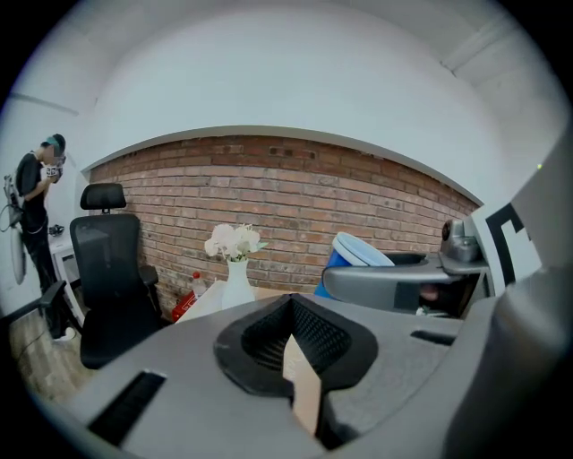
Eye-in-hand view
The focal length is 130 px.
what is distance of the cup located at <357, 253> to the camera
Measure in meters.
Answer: 0.108m
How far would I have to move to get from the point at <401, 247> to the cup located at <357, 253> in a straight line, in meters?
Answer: 0.866m
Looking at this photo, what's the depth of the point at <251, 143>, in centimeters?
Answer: 60.7cm
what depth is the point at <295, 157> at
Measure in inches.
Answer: 24.3in
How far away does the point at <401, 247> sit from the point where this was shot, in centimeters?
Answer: 68.4cm
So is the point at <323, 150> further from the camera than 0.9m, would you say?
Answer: no
